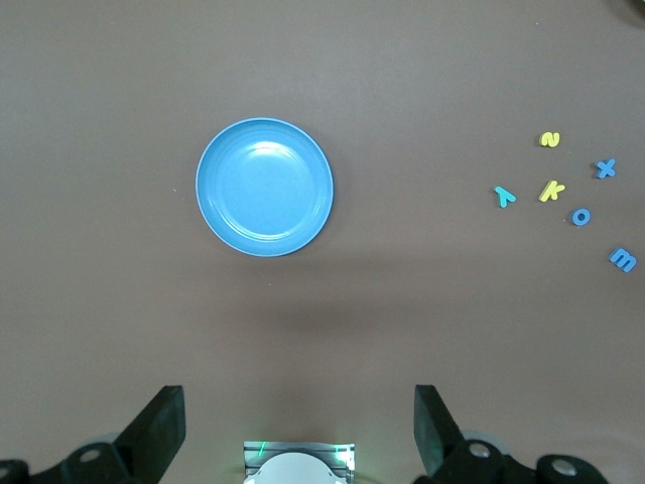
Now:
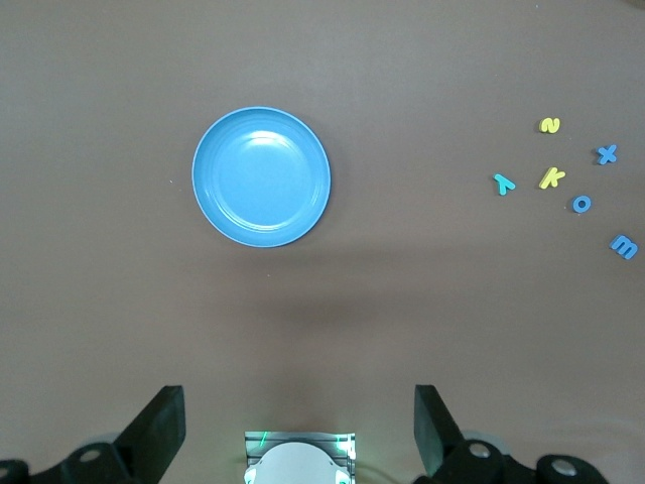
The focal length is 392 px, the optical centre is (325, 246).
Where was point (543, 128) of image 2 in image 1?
[543, 142]
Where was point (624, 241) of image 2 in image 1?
[623, 254]
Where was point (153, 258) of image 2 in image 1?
[155, 266]
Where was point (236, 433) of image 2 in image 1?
[234, 442]
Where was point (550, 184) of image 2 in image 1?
[550, 197]
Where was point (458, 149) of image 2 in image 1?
[459, 162]
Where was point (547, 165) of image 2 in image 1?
[547, 179]
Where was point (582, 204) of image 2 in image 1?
[581, 217]
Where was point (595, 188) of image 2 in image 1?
[594, 201]
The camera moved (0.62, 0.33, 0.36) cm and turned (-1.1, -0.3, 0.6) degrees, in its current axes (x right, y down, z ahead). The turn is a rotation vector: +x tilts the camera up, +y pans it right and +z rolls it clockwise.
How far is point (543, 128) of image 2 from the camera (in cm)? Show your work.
In image 1: (543, 142)
Lens distortion: small
With the camera's turn undone = (543, 142) rotated by (1.1, 0.3, -0.6) degrees = (546, 131)
Disparity in x = 546 − 543 = 3 px, too small to triangulate
Depth by eye ≈ 54.1 cm
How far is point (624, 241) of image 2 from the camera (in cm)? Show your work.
In image 1: (623, 254)
Lens distortion: small
With the camera's turn undone = (623, 254) rotated by (1.1, 0.3, -0.6) degrees = (626, 243)
Disparity in x = 626 − 624 = 2 px, too small to triangulate
Depth by eye ≈ 57.8 cm
